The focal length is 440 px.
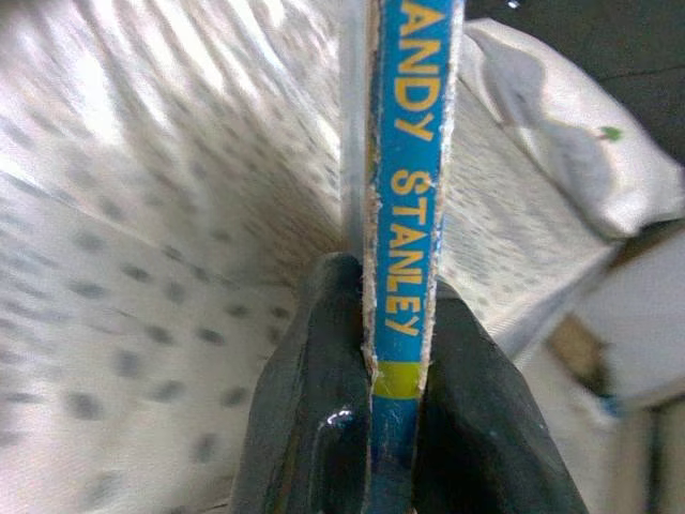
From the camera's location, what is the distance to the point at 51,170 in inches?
5.71

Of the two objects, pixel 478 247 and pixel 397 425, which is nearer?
pixel 397 425

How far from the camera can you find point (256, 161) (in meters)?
0.22

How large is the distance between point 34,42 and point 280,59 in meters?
0.18

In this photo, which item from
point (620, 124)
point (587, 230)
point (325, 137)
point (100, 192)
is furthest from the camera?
point (620, 124)

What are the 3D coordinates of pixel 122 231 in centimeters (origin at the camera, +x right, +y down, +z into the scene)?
(-7.7, -0.9, 14.9)

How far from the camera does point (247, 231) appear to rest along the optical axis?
0.19m

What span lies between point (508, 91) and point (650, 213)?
0.38m

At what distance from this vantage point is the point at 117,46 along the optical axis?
0.20m

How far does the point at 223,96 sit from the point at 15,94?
10.4 cm

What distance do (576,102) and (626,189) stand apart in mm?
205

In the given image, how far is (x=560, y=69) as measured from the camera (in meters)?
0.90

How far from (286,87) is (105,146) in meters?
0.16

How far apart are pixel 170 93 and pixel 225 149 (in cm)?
3.7

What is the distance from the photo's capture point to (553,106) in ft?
2.91

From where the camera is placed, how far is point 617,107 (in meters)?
0.90

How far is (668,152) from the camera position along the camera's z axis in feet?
3.49

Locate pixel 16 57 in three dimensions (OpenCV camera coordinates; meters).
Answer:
(-0.121, -0.074, 0.158)

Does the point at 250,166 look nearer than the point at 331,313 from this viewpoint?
No

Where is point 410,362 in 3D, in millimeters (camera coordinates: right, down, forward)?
(9, 15, 60)

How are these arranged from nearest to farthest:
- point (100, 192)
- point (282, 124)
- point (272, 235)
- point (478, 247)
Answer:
1. point (100, 192)
2. point (272, 235)
3. point (282, 124)
4. point (478, 247)

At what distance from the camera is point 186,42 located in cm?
24.6

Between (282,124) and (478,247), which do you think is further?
(478,247)
